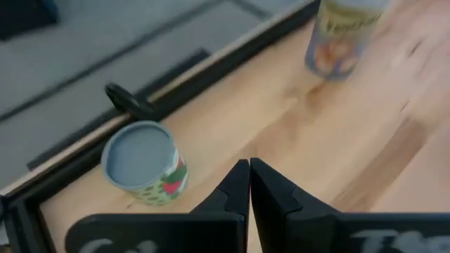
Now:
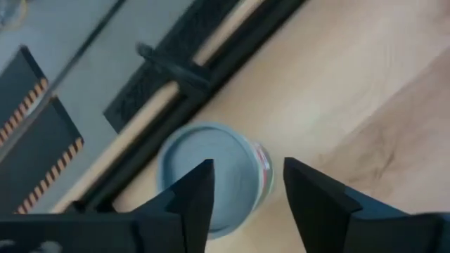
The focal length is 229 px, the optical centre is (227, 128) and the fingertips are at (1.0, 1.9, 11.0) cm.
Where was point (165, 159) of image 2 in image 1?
[112, 147]
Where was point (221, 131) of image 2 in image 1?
[159, 129]
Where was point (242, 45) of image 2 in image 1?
[180, 94]
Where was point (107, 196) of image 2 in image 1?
[33, 195]
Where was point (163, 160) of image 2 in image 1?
[110, 147]
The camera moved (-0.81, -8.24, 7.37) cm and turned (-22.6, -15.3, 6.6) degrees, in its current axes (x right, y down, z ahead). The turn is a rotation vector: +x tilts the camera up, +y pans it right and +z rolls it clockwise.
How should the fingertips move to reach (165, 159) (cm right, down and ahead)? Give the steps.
Same point in image 1: (112, 147)
Lens distortion: small
With the camera's turn undone = (112, 147) rotated by (22.6, 15.3, -6.6) degrees = (176, 66)
Disparity in y = 66 - 159 = -93 px
Pixels from centre = 66 - 128 = -62 px
Depth = (focal length · move down - pixels from centre · move ahead) / disparity = (229 · (-8.24) - (-62) · 7.37) / (-93) = (-1886.96 - (-456.94)) / (-93) = -1430.02 / (-93) = 15.4 cm
Right of the camera = (x - centre x) · depth / focal length = (165 - 227) · 15.4 / 229 = -4.2 cm
Down from the camera = (y - centre y) · depth / focal length = (159 - 128) · 15.4 / 229 = 2.1 cm
From the fingertips = (right, down, depth) - fingertips = (-4.2, 2.1, 15.4) - (1.0, 1.9, 11.0) = (-5.2, 0.2, 4.4) cm
Would closing now pinch that exact spot? no
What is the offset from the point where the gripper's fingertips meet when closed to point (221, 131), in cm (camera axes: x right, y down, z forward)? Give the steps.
Same point in image 1: (159, 129)
Lens distortion: small
With the camera's turn undone = (159, 129) rotated by (22.6, 15.3, -6.6) degrees = (215, 40)
Disparity in y = 40 - 131 = -91 px
Pixels from centre = 40 - 128 = -88 px
Depth = (focal length · move down - pixels from centre · move ahead) / disparity = (229 · (-8.24) - (-88) · 7.37) / (-91) = (-1886.96 - (-648.56)) / (-91) = -1238.4 / (-91) = 13.6 cm
Right of the camera = (x - centre x) · depth / focal length = (221 - 227) · 13.6 / 229 = -0.4 cm
Down from the camera = (y - centre y) · depth / focal length = (131 - 128) · 13.6 / 229 = 0.2 cm
From the fingertips = (right, down, depth) - fingertips = (-0.4, 0.2, 13.6) - (1.0, 1.9, 11.0) = (-1.4, -1.7, 2.6) cm
Would closing now pinch that exact spot? no
